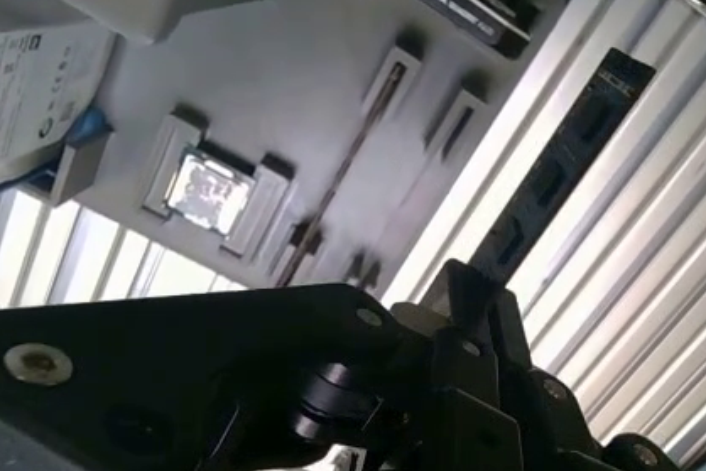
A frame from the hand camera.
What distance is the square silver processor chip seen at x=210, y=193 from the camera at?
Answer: 13.1 in
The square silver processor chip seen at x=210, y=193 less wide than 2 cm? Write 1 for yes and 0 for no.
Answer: 0
